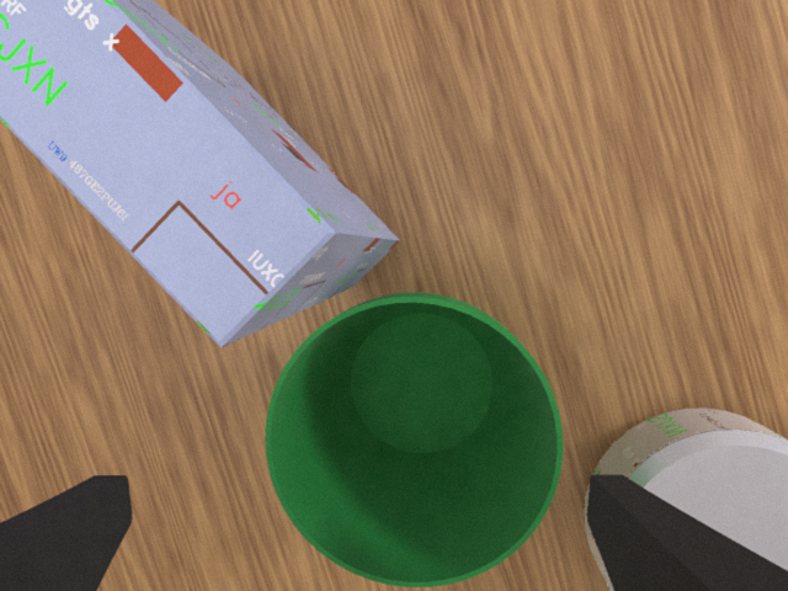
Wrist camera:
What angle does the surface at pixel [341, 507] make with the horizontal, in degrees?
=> 86°
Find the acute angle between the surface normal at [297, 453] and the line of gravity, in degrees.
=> 87°
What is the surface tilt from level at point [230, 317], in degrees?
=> 0°
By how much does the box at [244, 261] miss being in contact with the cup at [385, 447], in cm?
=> 0.6 cm
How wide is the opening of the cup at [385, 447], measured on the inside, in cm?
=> 7.8 cm
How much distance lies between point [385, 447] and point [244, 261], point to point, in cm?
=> 15.4 cm
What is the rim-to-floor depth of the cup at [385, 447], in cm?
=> 7.1 cm
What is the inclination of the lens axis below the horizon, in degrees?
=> 83°
